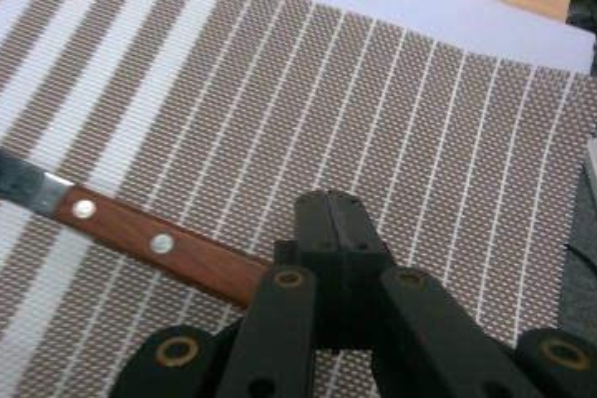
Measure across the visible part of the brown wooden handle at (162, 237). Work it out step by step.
Real size ≈ 1.3 cm
Opposite edges: (152, 263), (168, 223)
Apparent size = √((168 − 152)² + (263 − 223)²) = 43 px
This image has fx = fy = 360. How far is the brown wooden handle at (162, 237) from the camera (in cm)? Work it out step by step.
Depth = focal length × real size / apparent size = 360 × 1.3 / 43 = 10.9 cm
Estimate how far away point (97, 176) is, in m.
0.12
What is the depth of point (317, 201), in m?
0.10
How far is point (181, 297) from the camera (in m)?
0.12
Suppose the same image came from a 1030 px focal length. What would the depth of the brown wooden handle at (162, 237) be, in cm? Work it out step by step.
Depth = focal length × real size / apparent size = 1030 × 1.3 / 43 = 31.1 cm
